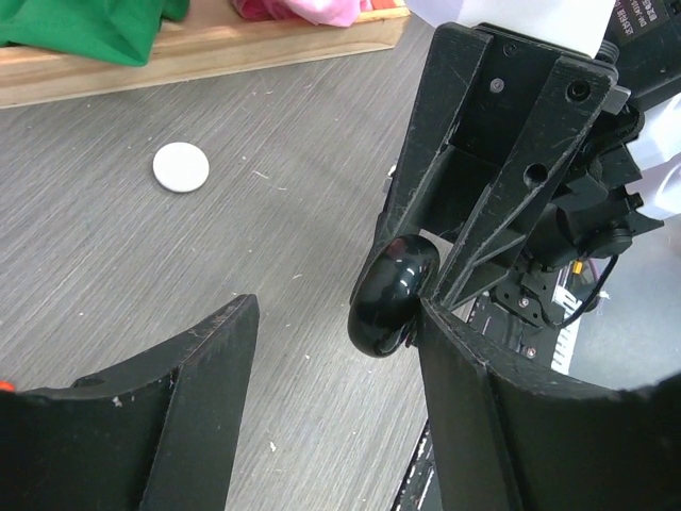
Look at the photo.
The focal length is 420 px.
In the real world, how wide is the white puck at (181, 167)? ~5.0 cm
